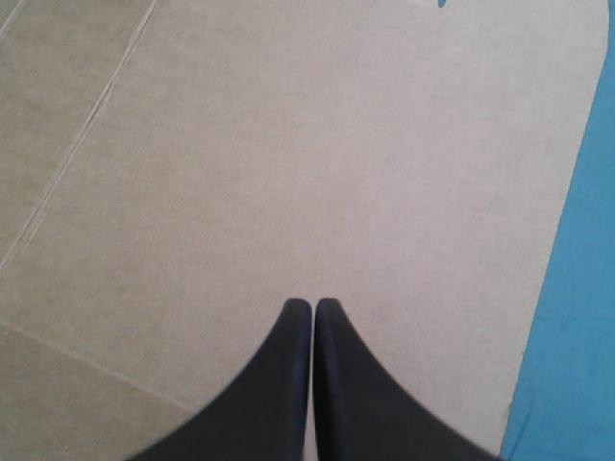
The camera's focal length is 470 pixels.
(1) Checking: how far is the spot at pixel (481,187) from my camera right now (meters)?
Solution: Roughly 0.266 m.
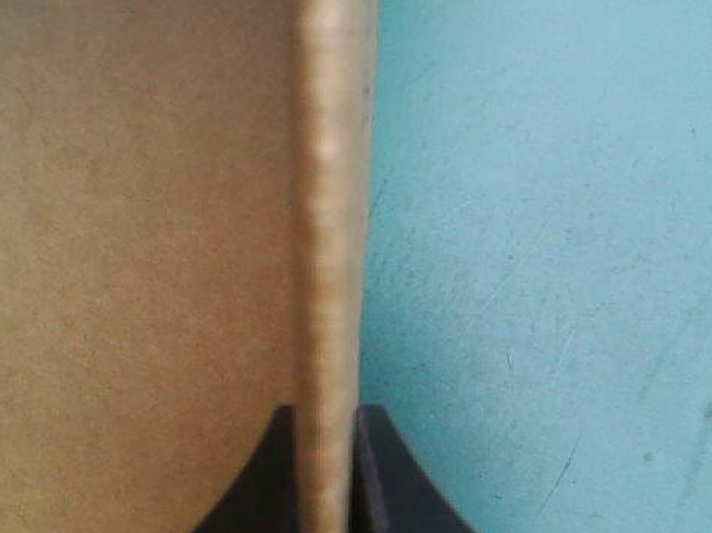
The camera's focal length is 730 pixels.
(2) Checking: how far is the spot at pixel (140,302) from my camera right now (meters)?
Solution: Roughly 0.175 m.
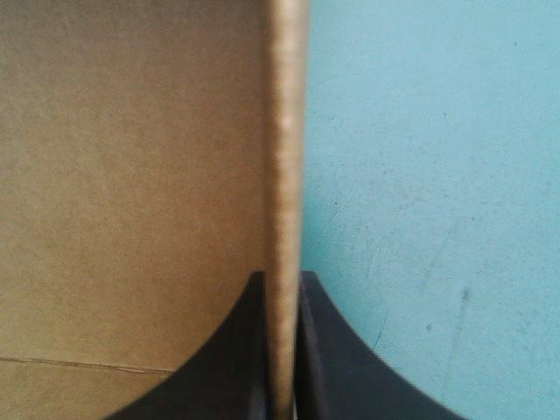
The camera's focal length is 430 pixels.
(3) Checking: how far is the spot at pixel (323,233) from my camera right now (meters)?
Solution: Roughly 0.353 m.
